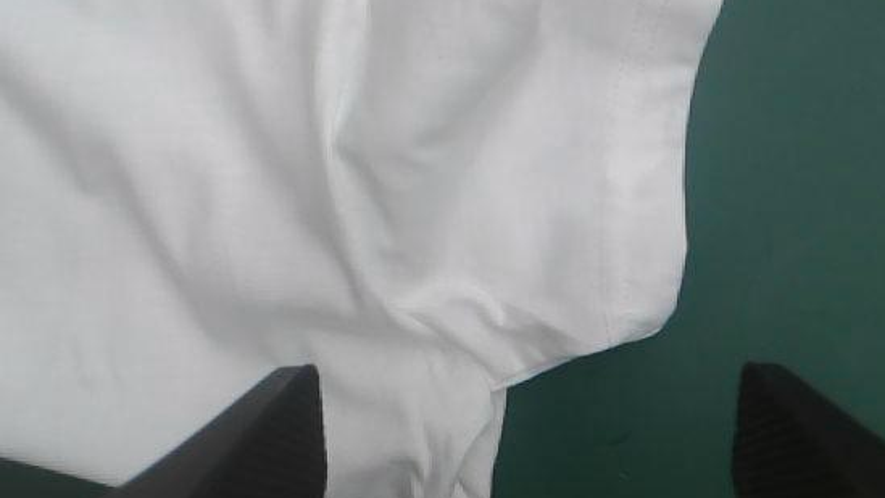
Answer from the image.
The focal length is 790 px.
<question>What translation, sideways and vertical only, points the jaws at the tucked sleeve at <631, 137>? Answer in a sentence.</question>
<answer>Lining up the fingers on the tucked sleeve at <631, 137> means moving them 3.2 cm right and 1.3 cm up.</answer>
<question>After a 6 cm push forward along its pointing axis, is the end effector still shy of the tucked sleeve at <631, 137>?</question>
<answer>yes</answer>
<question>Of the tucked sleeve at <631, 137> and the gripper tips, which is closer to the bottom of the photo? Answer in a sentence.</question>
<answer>The gripper tips are nearer the bottom of the photo than the tucked sleeve at <631, 137>.</answer>
